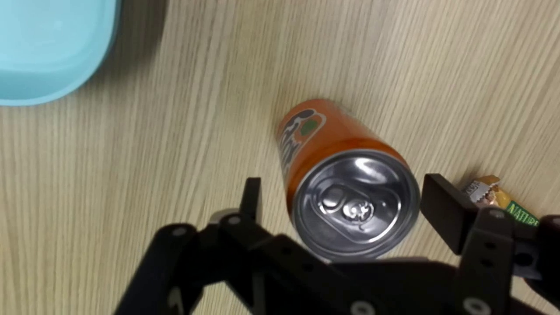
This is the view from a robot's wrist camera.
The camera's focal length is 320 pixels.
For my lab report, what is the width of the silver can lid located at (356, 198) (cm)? 5.6 centimeters
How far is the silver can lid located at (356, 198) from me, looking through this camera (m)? 0.141 meters
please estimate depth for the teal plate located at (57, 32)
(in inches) 7.7 inches
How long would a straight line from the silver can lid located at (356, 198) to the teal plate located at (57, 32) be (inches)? 8.0 inches
